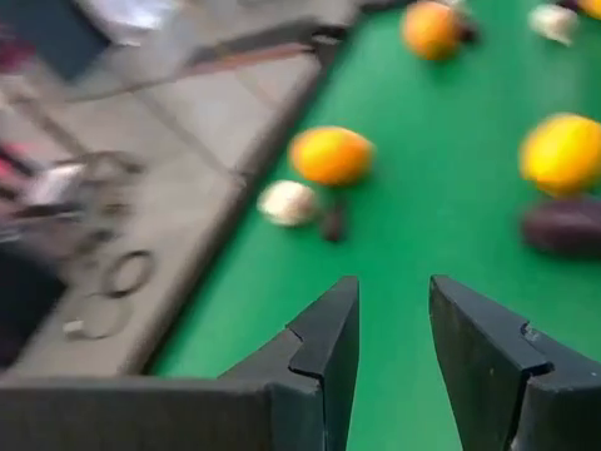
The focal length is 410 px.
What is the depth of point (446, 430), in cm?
24.7
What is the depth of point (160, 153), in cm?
271.9
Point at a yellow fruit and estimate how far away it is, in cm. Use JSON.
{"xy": [566, 149], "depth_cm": 29.4}
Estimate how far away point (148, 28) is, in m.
4.466
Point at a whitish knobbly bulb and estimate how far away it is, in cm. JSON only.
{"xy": [288, 201], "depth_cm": 39.2}
